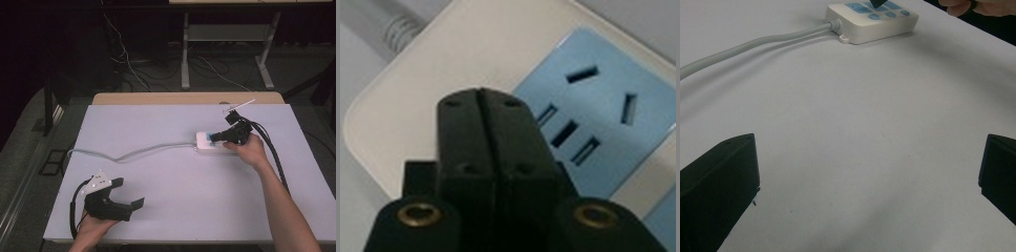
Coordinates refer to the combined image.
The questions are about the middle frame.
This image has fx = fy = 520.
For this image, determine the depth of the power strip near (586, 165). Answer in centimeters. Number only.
12.4
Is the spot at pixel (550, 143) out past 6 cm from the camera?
Yes
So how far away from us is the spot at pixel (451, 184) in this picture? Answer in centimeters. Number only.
7.5
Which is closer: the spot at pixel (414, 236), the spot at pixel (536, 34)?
spot at pixel (414, 236)
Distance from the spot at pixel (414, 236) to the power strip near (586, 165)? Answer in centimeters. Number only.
6.5
